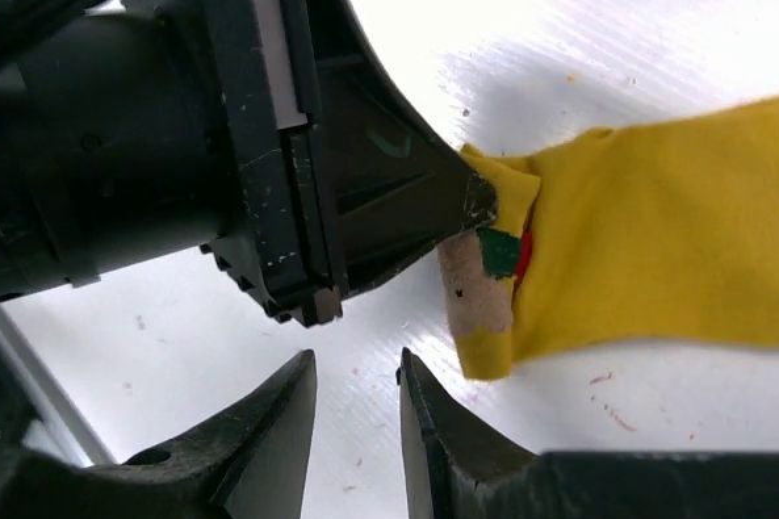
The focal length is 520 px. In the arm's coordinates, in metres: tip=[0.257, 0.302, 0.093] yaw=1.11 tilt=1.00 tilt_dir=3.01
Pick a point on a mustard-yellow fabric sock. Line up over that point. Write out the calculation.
Mustard-yellow fabric sock: at (657, 225)
Spot straight below the gripper: (453, 352)
Offset right in the image ≈ 0.079 m
Offset up in the image ≈ 0.047 m
Image right, in the arm's axes = (cos(yaw), sin(yaw)) = (cos(1.11), sin(1.11)) = (0.445, 0.896)
Image up, in the arm's axes = (-sin(yaw), cos(yaw)) = (-0.896, 0.445)
Move = offset right × image right + offset up × image up = 0.079 × (0.445, 0.896) + 0.047 × (-0.896, 0.445) = (-0.007, 0.092) m
Goal = tip + move = (0.257, 0.302) + (-0.007, 0.092) = (0.250, 0.394) m
Length of the move = √((-0.007)² + 0.092²) = 0.092 m
Lined up before moving (within 0.02 m)? 0.092 ≥ 0.02, so no
